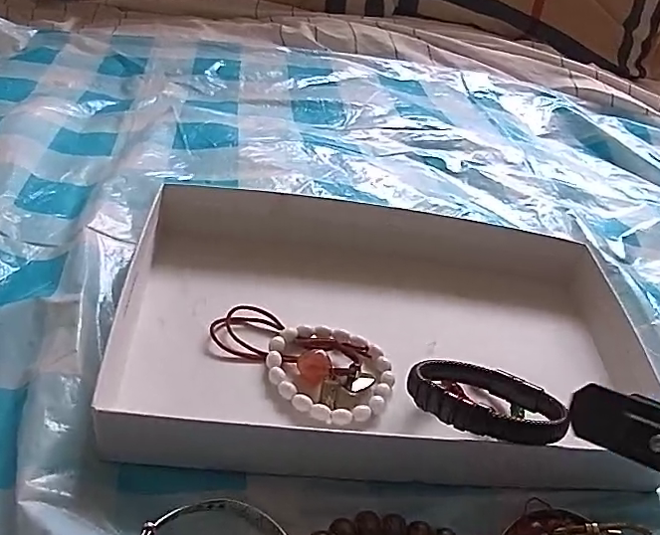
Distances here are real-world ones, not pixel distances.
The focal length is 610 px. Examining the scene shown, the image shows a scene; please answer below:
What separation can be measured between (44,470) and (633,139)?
2.607 ft

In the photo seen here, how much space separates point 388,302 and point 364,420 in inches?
3.72

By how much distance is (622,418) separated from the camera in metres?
0.170

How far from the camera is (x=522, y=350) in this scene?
0.357 m

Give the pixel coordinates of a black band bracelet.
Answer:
(441, 394)

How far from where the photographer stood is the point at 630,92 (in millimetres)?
885

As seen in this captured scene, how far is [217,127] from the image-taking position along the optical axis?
0.549m

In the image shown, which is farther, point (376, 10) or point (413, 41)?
point (376, 10)

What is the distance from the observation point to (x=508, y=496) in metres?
0.264

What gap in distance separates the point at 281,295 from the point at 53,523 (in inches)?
7.42

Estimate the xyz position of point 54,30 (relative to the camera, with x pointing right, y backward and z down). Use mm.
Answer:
(-368, -735, -340)

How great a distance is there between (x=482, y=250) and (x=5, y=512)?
1.064ft

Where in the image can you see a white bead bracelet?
[282, 364]

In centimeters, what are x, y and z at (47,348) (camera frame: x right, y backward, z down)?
(-14.1, -28.3, 3.5)

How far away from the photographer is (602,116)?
2.615 ft

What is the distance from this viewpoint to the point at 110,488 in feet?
0.765

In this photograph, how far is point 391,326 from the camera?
351mm

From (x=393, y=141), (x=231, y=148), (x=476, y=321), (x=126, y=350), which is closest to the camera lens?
(x=126, y=350)

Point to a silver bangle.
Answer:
(217, 515)

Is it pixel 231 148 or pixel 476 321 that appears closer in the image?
pixel 476 321

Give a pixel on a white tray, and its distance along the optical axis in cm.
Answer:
[152,314], 32.6 cm
